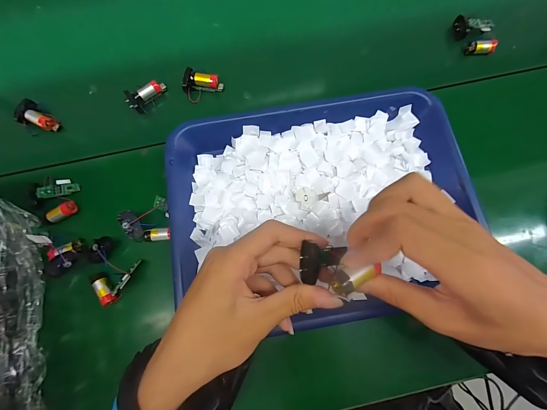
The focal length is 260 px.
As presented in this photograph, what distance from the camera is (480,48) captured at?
0.36m

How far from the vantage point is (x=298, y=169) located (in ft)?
1.04

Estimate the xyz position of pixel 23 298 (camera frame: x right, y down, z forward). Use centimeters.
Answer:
(-25.8, 9.6, 27.2)

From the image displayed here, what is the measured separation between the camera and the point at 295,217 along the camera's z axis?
0.30 metres

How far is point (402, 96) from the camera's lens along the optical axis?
32.2cm

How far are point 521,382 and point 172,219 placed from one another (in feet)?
1.06

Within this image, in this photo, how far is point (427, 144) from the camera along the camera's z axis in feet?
1.06

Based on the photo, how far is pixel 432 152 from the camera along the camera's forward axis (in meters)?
0.32

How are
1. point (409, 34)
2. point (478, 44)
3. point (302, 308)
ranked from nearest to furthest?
point (302, 308)
point (478, 44)
point (409, 34)

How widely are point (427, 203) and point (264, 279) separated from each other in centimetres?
13.5

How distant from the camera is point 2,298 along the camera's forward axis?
25.1 cm

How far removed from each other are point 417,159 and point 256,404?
1.184 ft

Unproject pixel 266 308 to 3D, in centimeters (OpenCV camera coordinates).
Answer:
(-0.5, 7.1, 17.9)

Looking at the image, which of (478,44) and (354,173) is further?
(478,44)

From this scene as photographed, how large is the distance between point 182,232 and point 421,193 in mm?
233

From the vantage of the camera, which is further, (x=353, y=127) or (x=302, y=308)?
(x=353, y=127)

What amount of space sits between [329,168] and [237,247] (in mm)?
183

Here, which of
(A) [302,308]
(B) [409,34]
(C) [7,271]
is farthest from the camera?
(B) [409,34]

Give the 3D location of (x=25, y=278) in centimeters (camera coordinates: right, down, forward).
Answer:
(-26.0, 7.7, 27.7)

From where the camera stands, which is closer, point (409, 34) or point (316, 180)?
point (316, 180)

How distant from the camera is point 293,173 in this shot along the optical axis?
0.32 m

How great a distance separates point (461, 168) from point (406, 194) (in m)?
0.18

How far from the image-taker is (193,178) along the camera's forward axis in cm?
32.1
